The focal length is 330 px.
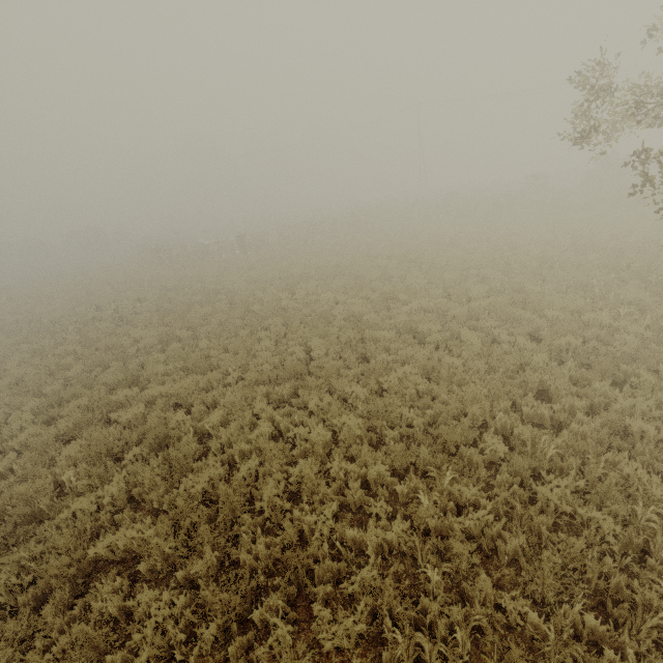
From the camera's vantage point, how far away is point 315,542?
4758 millimetres

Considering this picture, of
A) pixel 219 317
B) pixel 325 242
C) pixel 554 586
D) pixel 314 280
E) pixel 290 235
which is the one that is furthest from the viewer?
pixel 290 235

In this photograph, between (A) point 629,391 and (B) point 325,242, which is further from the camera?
(B) point 325,242

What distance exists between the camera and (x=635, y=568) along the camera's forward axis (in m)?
3.87

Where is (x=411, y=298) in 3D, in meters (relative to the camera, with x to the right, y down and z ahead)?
(3.11, -1.27, 12.86)

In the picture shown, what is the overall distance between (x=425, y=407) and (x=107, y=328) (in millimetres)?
13761

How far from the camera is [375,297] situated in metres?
13.7

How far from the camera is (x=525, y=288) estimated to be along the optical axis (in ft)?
38.4

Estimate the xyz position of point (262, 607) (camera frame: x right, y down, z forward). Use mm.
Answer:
(-915, 3666, 4402)

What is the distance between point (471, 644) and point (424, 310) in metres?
9.89

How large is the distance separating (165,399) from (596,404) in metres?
9.71

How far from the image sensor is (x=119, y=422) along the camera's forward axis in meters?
8.37

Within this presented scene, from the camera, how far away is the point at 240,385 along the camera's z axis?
29.6 feet

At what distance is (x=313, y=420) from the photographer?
283 inches

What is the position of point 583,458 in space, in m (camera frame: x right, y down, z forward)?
(4.23, 2.13, 5.56)

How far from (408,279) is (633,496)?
34.6 ft

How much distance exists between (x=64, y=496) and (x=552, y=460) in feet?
30.3

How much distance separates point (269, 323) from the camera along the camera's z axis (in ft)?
40.4

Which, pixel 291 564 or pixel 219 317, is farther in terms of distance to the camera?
pixel 219 317

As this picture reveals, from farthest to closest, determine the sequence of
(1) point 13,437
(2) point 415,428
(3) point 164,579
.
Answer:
(1) point 13,437
(2) point 415,428
(3) point 164,579

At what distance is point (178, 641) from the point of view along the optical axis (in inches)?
155

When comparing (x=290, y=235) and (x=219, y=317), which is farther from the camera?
(x=290, y=235)
